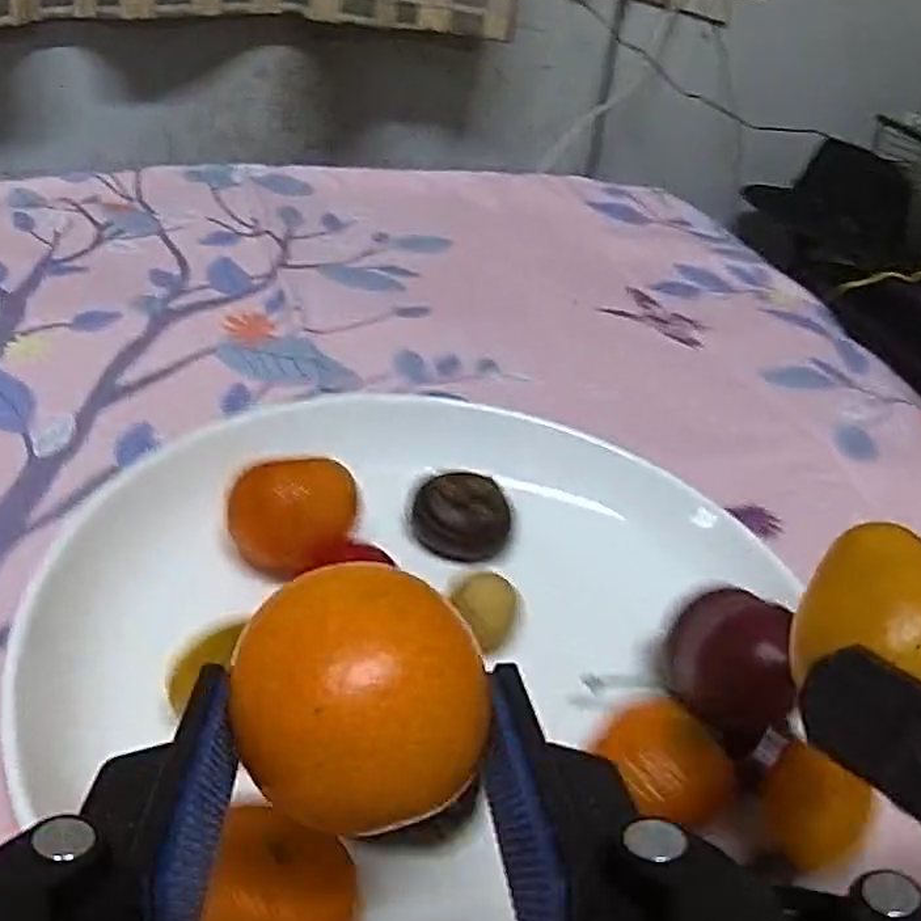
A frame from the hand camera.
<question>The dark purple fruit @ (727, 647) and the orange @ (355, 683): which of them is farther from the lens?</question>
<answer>the dark purple fruit</answer>
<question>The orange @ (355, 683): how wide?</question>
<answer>35mm</answer>
